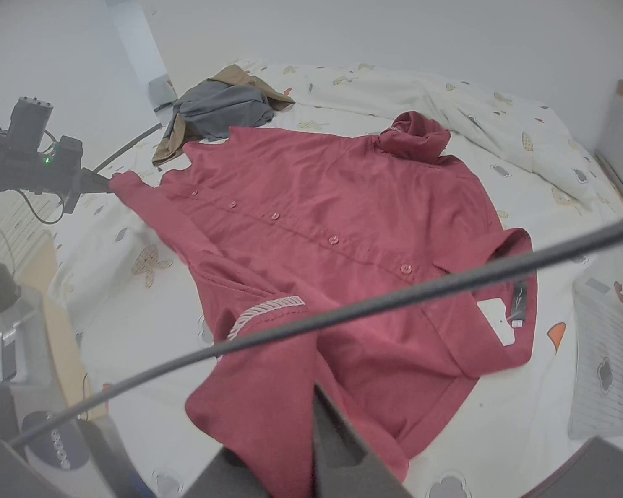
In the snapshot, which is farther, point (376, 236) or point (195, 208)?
point (195, 208)

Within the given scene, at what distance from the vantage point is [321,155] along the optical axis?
39.8 centimetres

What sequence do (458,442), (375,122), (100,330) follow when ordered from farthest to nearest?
1. (375,122)
2. (100,330)
3. (458,442)

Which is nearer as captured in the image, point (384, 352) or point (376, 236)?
point (384, 352)

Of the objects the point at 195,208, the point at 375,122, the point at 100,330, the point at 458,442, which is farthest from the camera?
the point at 375,122

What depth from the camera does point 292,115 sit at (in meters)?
0.629

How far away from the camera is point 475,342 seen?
0.500ft

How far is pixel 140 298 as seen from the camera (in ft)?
0.816

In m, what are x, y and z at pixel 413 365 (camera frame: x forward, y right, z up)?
(0.152, 0.084, -0.092)

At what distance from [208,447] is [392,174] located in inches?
16.56

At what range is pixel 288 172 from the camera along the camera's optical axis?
372 mm

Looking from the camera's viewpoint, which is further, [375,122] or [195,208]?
[375,122]

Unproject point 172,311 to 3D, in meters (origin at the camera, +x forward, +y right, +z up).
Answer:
(0.232, -0.173, -0.075)

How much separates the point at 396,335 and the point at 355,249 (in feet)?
0.370

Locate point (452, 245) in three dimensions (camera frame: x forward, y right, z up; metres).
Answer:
(0.247, 0.175, 0.008)

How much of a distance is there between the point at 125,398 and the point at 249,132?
581 mm

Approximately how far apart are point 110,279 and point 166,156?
1.473ft

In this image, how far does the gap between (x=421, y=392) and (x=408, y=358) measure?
33 millimetres

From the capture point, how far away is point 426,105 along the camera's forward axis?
18.84 inches

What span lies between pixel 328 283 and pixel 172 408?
210 millimetres

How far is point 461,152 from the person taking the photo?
0.405m

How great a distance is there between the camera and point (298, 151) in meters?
0.414

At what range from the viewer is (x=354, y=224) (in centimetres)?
28.3
